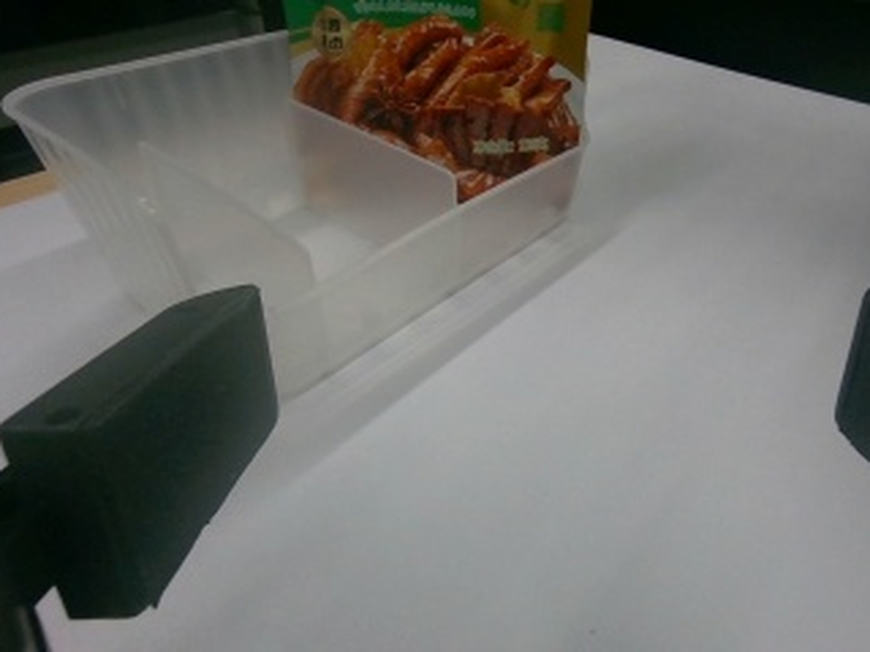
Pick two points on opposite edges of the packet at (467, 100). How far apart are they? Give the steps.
Real span ≈ 15.2 cm
Edge pixels: (297, 100), (580, 100)
Span in the image = 580 - 297 = 283 px
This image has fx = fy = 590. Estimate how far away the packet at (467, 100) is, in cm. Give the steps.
Distance = focal length · real span / span in the image = 590 · 15.2 / 283 = 31.7 cm
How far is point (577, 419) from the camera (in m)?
0.239
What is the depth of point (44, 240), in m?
0.308
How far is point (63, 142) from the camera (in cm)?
19.6
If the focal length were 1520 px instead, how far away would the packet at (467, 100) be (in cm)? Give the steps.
Distance = focal length · real span / span in the image = 1520 · 15.2 / 283 = 81.6 cm
